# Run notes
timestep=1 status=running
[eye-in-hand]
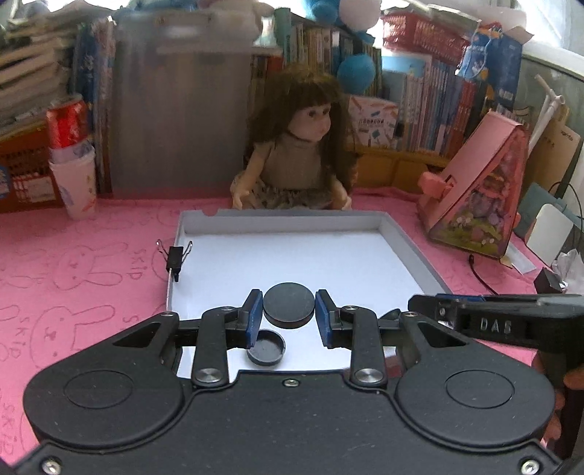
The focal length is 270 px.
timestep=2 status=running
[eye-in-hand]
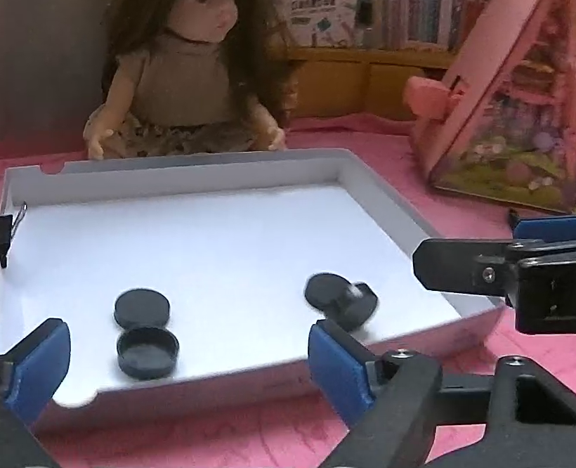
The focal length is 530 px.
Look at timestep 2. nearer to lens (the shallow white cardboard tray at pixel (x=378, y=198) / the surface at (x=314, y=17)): The shallow white cardboard tray at pixel (x=378, y=198).
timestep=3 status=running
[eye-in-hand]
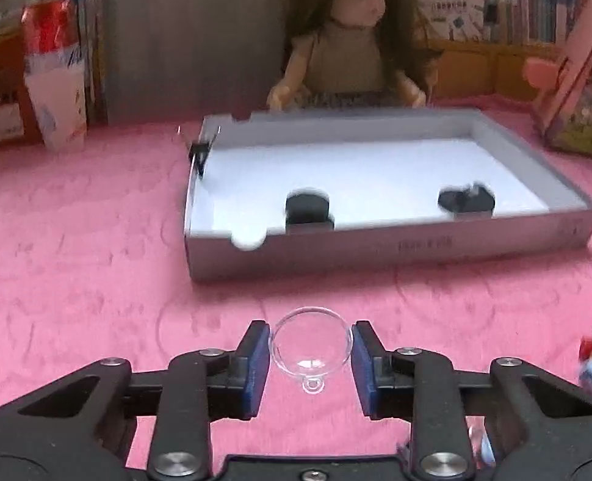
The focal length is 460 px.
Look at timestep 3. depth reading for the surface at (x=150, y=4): 49.7cm.
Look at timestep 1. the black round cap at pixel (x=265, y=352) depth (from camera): 22.0cm.
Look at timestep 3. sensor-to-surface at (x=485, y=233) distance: 28.6cm.
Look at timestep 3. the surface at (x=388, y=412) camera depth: 10.2cm.
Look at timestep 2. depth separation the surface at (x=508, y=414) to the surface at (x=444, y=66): 59.3cm.
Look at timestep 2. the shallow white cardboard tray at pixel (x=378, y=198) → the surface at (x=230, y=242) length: 13.8cm.
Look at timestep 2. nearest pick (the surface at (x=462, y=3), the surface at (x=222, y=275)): The surface at (x=222, y=275).
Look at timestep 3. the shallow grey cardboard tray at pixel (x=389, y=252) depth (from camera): 28.4cm.
